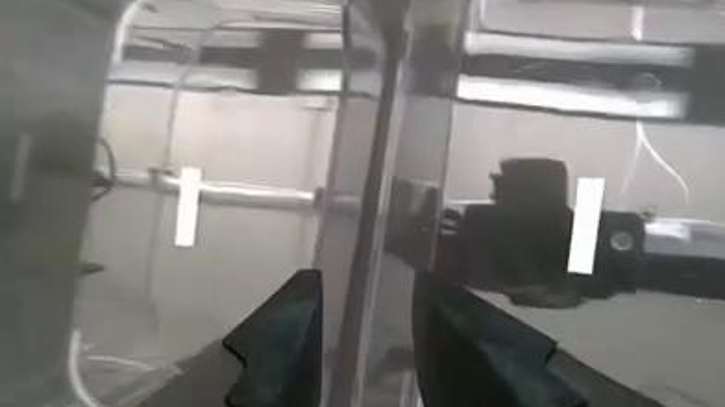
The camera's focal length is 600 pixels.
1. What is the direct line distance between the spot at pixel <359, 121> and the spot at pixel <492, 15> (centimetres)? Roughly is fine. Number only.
7
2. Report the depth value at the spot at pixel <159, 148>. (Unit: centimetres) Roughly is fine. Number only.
30
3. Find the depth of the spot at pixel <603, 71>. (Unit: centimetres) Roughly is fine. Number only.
25
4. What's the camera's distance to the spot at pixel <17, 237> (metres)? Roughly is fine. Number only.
0.32
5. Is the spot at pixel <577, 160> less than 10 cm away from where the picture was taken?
No
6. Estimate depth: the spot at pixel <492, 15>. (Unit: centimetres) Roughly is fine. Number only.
26
